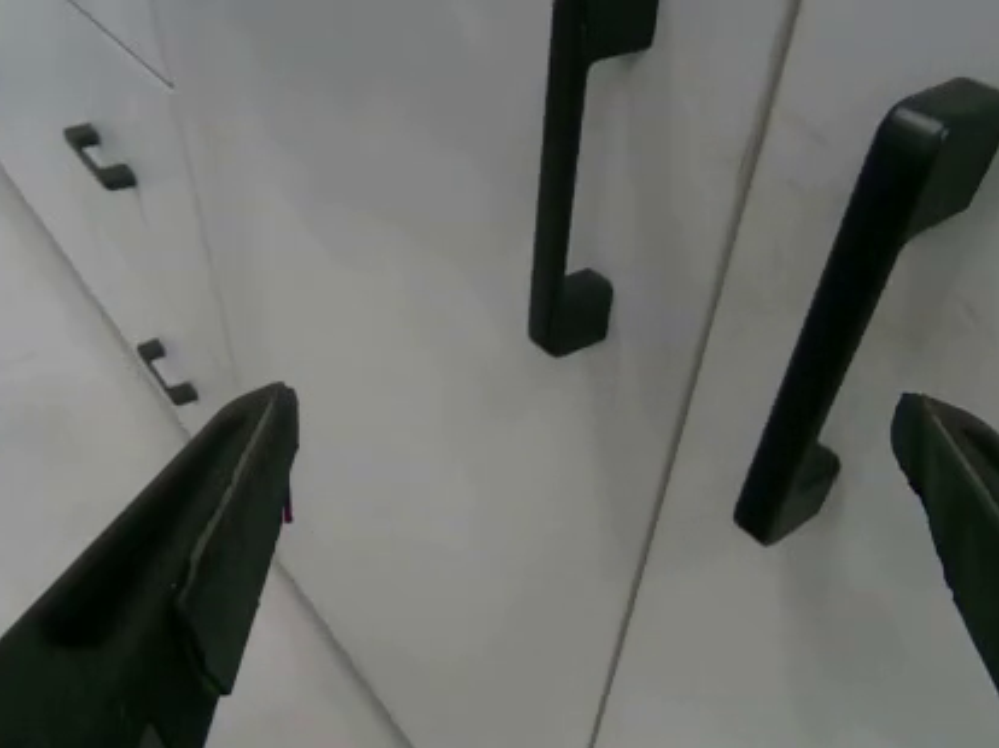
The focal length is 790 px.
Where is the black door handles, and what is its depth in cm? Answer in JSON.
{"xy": [860, 302], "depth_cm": 13.1}
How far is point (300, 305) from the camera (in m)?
0.427
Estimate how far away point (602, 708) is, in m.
0.321
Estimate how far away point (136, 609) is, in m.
0.079
